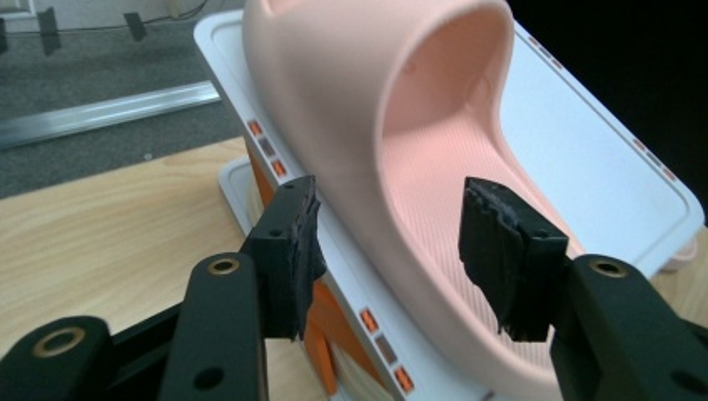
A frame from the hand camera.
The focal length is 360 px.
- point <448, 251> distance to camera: 152 millimeters
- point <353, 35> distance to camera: 145 millimeters
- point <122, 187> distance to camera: 329 millimeters
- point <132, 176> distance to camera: 336 millimeters
